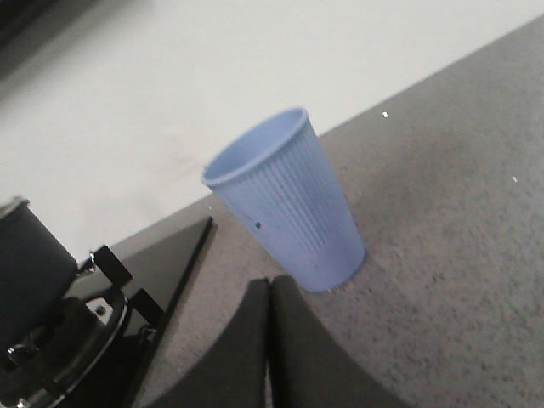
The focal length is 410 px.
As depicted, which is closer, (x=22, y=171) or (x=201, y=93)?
(x=201, y=93)

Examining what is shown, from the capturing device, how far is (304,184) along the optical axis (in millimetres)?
252

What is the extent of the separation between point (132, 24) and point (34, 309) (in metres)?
0.36

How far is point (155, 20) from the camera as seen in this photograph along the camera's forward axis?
1.748ft

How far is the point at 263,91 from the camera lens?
55.5 cm

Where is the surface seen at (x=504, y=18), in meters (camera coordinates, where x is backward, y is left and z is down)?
(-0.497, -0.271, -0.209)

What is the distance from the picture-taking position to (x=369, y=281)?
273 millimetres

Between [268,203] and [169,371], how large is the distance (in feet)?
0.53

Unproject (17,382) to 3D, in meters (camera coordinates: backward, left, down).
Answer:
(-0.371, 0.229, 0.167)

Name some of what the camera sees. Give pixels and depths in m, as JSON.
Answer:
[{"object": "pale blue ribbed plastic cup", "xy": [284, 207], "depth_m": 0.254}]

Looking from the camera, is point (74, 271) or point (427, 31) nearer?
point (74, 271)

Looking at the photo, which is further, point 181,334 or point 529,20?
point 529,20

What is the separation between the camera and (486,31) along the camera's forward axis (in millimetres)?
503

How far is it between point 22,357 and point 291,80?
16.36 inches

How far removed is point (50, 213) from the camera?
668 mm

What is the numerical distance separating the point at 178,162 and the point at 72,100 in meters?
0.17

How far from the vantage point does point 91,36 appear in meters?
0.55

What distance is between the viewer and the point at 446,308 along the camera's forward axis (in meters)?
0.22
